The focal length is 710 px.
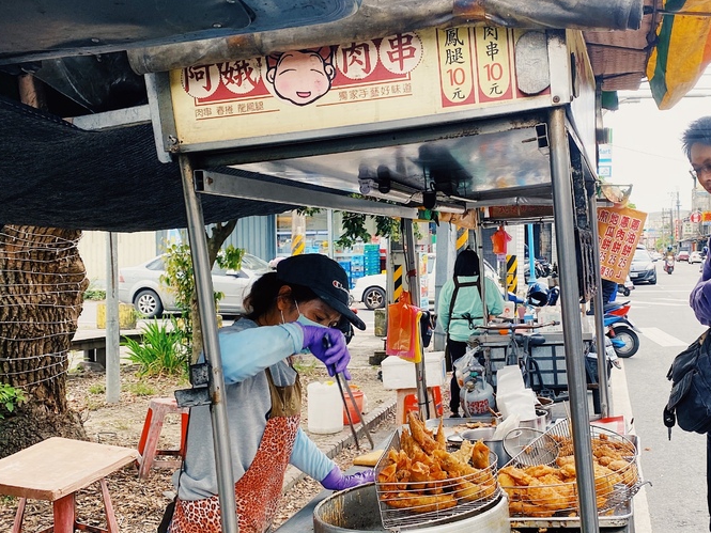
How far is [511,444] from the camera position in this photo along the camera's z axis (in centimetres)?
348

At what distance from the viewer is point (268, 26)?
4.98 ft

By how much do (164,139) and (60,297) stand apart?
4.99 meters

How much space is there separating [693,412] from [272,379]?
176 cm

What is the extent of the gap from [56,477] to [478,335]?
13.9 feet

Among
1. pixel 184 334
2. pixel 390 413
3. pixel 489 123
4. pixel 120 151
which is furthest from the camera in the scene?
pixel 184 334

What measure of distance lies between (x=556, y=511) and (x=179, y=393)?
56.0 inches

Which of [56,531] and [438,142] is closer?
[438,142]

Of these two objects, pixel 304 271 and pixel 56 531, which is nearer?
pixel 304 271

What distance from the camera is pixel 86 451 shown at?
484cm

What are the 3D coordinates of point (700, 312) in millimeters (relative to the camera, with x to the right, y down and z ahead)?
(1519, 201, 3021)

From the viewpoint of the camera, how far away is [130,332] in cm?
1295

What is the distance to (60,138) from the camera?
258cm

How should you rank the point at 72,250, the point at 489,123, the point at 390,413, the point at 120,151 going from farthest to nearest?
the point at 390,413 > the point at 72,250 > the point at 120,151 > the point at 489,123

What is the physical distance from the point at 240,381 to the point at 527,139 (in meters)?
1.35

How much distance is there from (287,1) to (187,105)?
0.80 meters

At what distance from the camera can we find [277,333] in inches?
102

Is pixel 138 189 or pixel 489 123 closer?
pixel 489 123

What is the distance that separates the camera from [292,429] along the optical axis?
308cm

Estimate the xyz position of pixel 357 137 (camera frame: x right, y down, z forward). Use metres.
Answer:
(0.01, -0.36, 2.01)

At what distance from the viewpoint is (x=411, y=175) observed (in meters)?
3.35

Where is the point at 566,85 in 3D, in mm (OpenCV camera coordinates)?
(540, -462, 1802)

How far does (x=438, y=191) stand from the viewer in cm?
399
